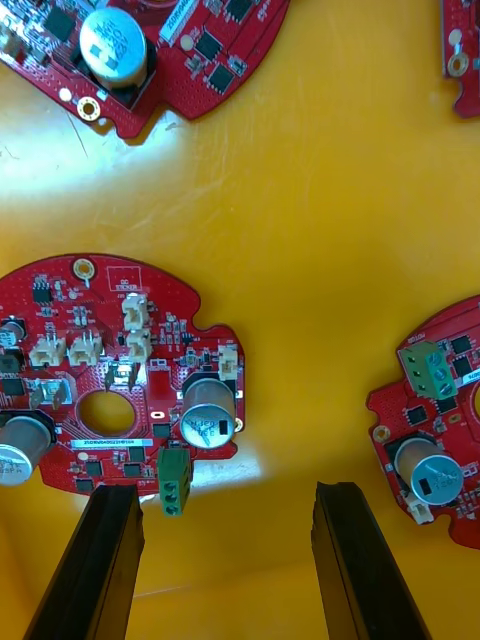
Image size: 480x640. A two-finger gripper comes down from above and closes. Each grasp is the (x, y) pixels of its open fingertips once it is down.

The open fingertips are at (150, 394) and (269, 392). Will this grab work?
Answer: Yes

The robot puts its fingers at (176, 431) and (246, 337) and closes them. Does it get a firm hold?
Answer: Yes

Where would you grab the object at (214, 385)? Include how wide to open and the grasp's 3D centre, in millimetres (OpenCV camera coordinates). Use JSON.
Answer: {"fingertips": [[148, 388], [271, 386]], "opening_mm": 38, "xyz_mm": [-6, 24, 123]}

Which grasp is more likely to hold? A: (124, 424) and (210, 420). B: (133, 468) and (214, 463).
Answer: B

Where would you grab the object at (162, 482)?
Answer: [[126, 475], [222, 472]]

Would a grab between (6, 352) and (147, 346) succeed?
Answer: No

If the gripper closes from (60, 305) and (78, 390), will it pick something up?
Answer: Yes

